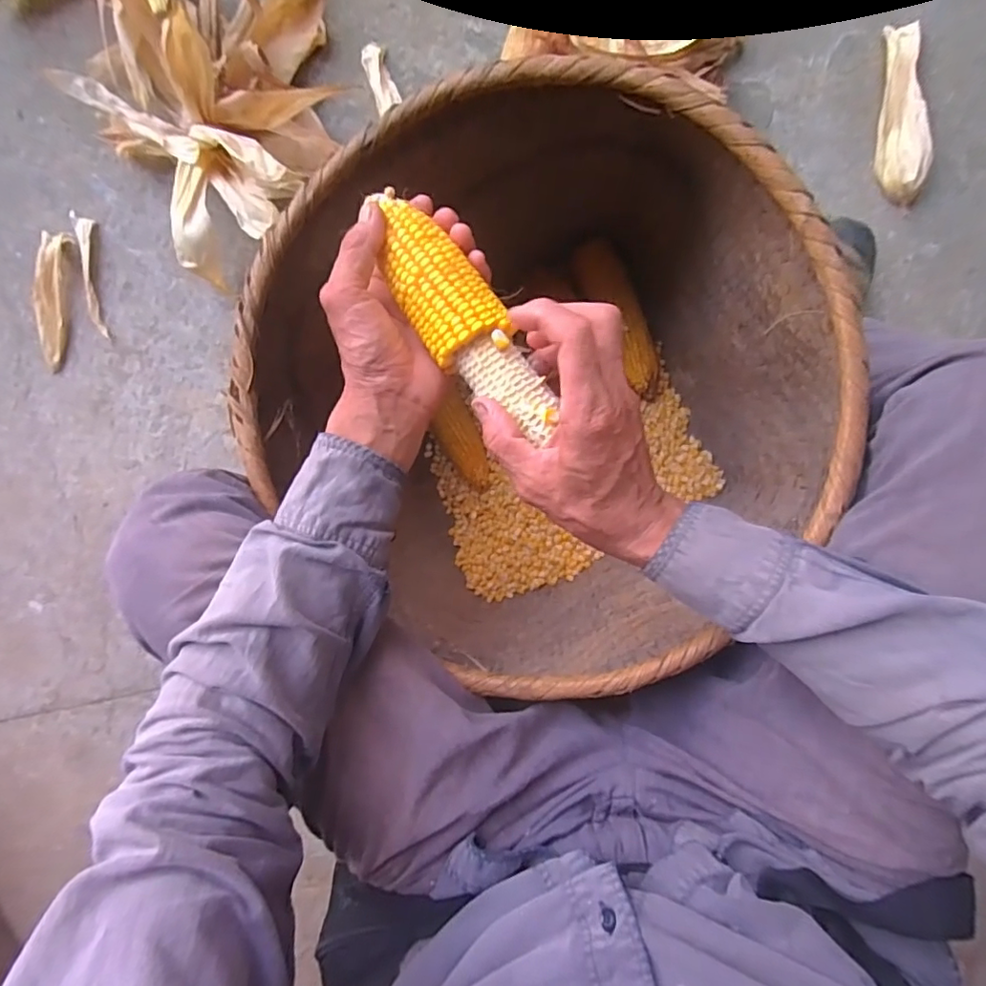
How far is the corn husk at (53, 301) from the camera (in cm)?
85.7
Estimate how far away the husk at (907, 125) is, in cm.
70.4
